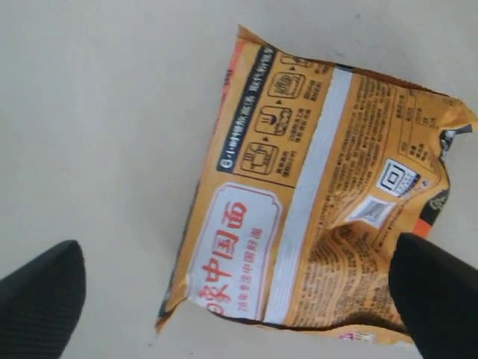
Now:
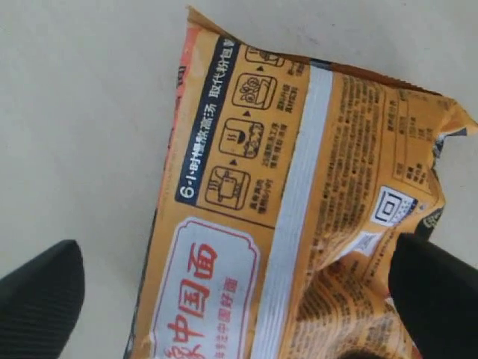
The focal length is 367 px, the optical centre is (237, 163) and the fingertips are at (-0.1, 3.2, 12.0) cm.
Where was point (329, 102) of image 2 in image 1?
[348, 93]
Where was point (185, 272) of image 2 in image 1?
[220, 224]
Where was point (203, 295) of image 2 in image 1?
[233, 241]
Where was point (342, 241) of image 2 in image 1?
[351, 201]
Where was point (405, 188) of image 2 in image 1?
[409, 162]
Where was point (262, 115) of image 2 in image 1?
[291, 103]
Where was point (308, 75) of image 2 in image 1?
[331, 74]
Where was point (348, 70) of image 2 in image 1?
[367, 74]
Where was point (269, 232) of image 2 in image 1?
[290, 191]
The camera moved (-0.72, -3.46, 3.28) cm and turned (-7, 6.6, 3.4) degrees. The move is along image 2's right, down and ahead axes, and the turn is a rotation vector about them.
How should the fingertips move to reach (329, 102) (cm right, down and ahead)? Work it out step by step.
Same point in image 1: (348, 93)
Lens distortion: small
With the camera's turn undone = (348, 93) rotated by (7, -6.6, -3.4) degrees = (300, 42)
Disparity in y = 42 - 102 = -60 px
Pixels from centre = 42 - 163 = -121 px
Depth = (focal length * move down - pixels from centre * move ahead) / disparity = (367 * (-3.46) - (-121) * 3.28) / (-60) = (-1269.82 - (-396.88)) / (-60) = -872.94 / (-60) = 14.5 cm
Right of the camera = (x - centre x) * depth / focal length = (329 - 237) * 14.5 / 367 = 3.6 cm
Down from the camera = (y - centre y) * depth / focal length = (102 - 163) * 14.5 / 367 = -2.4 cm
Offset = (right, down, depth) - fingertips = (3.6, -2.4, 14.5) - (-0.1, 3.2, 12.0) = (3.7, -5.6, 2.5) cm
Between the fingers? no
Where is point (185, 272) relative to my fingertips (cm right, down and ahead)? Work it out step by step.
Same point in image 1: (220, 224)
Lens distortion: small
With the camera's turn undone = (220, 224) rotated by (7, -6.6, -3.4) degrees = (180, 181)
Disparity in y = 181 - 272 = -91 px
Pixels from centre = 181 - 163 = 18 px
Depth = (focal length * move down - pixels from centre * move ahead) / disparity = (367 * (-3.46) - 18 * 3.28) / (-91) = (-1269.82 - 59.04) / (-91) = -1328.86 / (-91) = 14.6 cm
Right of the camera = (x - centre x) * depth / focal length = (185 - 237) * 14.6 / 367 = -2.1 cm
Down from the camera = (y - centre y) * depth / focal length = (272 - 163) * 14.6 / 367 = 4.3 cm
Offset = (right, down, depth) - fingertips = (-2.1, 4.3, 14.6) - (-0.1, 3.2, 12.0) = (-2.0, 1.1, 2.6) cm
Between the fingers? no
